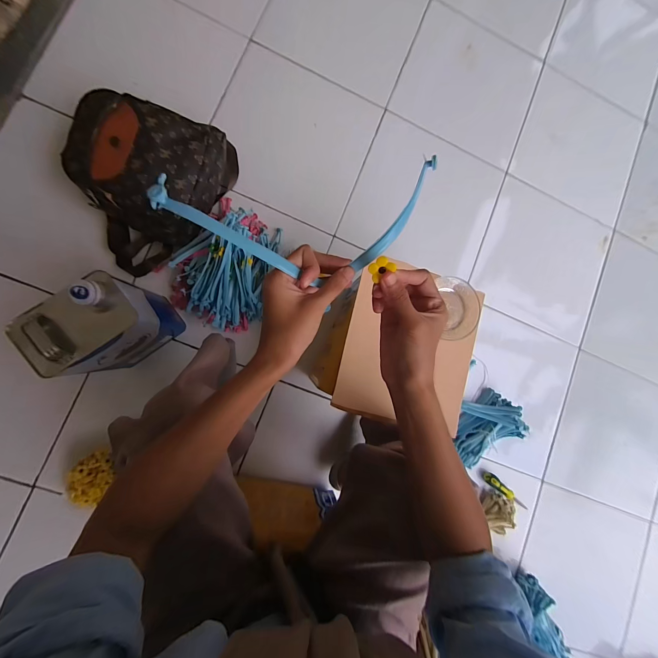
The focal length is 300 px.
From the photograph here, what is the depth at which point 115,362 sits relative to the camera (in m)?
0.57

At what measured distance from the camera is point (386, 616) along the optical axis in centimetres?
34.5

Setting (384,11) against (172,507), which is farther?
(384,11)

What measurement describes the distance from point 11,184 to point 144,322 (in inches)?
21.54

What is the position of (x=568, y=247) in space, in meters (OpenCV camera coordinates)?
(0.799, -0.272, 0.985)

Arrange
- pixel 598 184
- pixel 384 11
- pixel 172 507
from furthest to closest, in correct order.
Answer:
pixel 598 184 > pixel 384 11 > pixel 172 507

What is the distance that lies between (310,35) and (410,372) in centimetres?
97.2

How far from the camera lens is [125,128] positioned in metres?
0.56

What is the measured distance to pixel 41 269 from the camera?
2.391 ft

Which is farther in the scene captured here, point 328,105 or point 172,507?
point 328,105

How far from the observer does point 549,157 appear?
100.3 centimetres

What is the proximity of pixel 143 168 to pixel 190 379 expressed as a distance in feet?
1.48

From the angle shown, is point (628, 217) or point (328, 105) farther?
point (628, 217)

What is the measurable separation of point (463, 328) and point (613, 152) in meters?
0.86

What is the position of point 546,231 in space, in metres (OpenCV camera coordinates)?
(0.776, -0.349, 1.056)

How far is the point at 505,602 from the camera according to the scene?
0.25 meters

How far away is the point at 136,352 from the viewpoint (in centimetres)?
60.4

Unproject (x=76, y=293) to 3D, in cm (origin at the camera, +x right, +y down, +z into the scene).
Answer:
(-37.6, -5.3, 44.1)

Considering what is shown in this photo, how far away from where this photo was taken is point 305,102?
2.605 ft

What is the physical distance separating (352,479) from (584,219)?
108.8 cm

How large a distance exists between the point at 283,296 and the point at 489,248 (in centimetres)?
127.0

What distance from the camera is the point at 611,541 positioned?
91.6 centimetres

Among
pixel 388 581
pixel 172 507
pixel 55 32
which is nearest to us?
pixel 172 507
